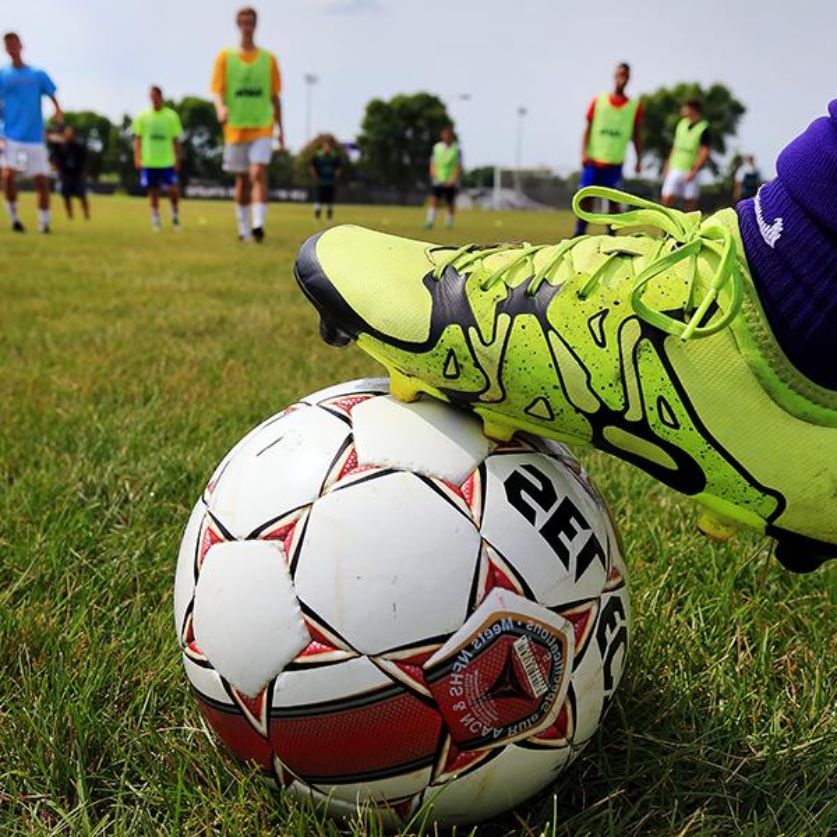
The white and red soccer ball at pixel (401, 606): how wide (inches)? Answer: 8.7 inches
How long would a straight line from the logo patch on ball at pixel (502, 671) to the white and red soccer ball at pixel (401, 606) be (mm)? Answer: 58 millimetres
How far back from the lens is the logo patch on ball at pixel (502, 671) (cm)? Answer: 53.8 centimetres
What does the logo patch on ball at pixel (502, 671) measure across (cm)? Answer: 6.2 centimetres
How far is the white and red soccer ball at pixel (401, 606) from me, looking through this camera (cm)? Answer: 53.5 centimetres
